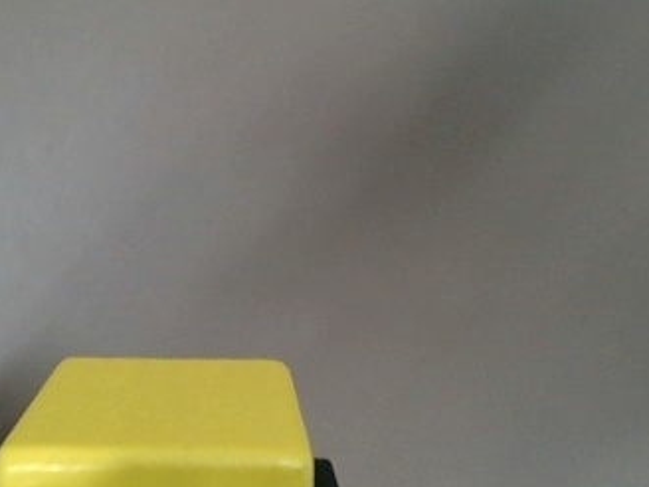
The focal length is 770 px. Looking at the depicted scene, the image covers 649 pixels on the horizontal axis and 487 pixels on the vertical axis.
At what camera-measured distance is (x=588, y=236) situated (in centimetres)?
52.4

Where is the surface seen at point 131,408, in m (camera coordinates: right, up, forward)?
(-0.035, -0.030, 0.137)

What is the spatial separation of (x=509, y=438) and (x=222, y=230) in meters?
0.242

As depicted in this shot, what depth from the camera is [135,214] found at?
1.547 ft

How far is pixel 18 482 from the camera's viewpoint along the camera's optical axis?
11.6 cm

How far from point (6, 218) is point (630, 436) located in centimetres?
44.2

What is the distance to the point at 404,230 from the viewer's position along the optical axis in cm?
50.3

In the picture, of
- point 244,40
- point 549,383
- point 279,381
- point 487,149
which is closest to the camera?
point 279,381

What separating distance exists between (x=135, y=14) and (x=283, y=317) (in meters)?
0.212

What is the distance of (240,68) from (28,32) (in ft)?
0.428

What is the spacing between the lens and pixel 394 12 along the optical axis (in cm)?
47.7

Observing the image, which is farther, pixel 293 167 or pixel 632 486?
pixel 632 486

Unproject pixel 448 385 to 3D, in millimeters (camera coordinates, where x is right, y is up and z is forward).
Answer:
(81, -94, 527)

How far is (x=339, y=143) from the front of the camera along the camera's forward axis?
0.485 metres

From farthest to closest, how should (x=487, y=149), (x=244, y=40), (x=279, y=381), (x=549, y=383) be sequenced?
(x=549, y=383) → (x=487, y=149) → (x=244, y=40) → (x=279, y=381)

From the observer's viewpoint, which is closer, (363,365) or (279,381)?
(279,381)

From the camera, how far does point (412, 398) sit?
524mm

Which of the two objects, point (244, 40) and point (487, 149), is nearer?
point (244, 40)

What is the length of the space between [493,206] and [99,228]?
9.93 inches

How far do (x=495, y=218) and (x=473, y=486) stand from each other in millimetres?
185

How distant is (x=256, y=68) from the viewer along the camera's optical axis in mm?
468

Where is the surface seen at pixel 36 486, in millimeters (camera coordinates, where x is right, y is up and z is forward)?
(-45, -38, 116)

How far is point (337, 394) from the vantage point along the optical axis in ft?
1.690
